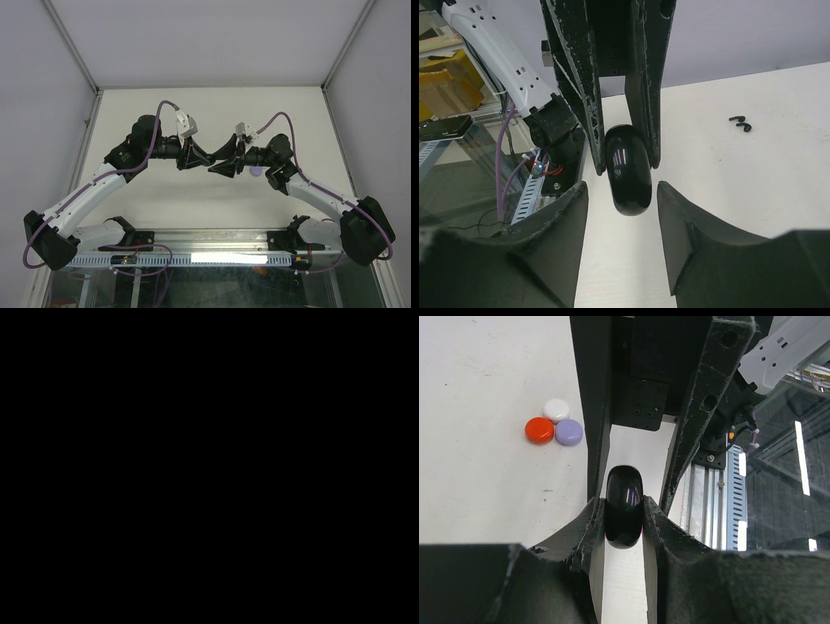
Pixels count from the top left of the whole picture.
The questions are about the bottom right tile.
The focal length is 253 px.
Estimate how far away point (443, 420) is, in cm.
42.5
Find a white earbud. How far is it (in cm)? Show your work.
Pixel: (556, 410)
Edge pixels: (546, 403), (568, 418)
Size in the image = √((568 - 546)² + (418 - 403)²) = 27 px
Real size ≈ 4.7 cm
Depth = focal length · real size / size in the image = 253 · 4.7 / 27 = 44.0 cm
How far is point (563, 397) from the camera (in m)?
0.49
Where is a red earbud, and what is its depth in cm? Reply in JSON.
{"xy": [539, 430], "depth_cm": 43.2}
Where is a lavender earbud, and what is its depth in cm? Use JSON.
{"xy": [569, 432], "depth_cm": 44.2}
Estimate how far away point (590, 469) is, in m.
0.16
